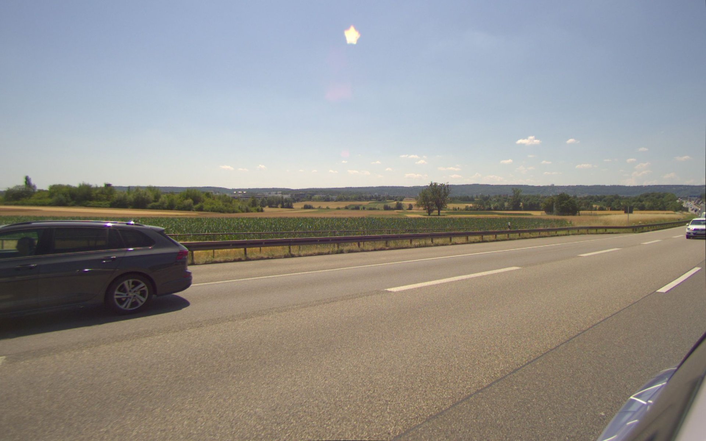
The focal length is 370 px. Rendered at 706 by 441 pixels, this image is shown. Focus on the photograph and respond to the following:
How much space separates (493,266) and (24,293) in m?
11.1

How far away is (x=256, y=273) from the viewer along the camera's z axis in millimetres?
10167

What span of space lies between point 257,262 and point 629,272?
37.0ft

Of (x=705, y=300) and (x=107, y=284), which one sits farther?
(x=705, y=300)

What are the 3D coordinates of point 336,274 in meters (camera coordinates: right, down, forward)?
(-0.32, 1.51, 9.86)

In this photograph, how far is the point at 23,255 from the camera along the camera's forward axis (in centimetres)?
490

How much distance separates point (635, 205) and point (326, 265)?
46648 mm

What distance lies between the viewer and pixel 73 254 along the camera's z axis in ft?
17.6

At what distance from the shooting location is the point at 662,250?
659 inches

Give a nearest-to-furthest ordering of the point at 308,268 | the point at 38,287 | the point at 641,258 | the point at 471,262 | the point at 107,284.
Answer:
1. the point at 38,287
2. the point at 107,284
3. the point at 308,268
4. the point at 471,262
5. the point at 641,258

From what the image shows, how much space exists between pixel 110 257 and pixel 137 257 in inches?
15.2

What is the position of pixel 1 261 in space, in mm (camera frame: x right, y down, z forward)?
(-4628, 579, 4874)

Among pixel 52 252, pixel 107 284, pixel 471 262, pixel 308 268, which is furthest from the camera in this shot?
pixel 471 262

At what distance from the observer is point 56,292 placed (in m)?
5.19

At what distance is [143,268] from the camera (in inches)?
233

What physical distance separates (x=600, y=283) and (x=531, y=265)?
3.37 m

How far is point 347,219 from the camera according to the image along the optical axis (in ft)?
140

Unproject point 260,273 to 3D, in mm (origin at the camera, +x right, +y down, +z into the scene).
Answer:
(-2441, 1525, 10158)

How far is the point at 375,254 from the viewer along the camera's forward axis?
15627 millimetres

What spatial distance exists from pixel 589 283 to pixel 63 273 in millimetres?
10173

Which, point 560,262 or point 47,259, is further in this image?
point 560,262

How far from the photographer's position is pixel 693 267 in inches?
442

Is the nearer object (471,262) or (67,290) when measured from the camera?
(67,290)
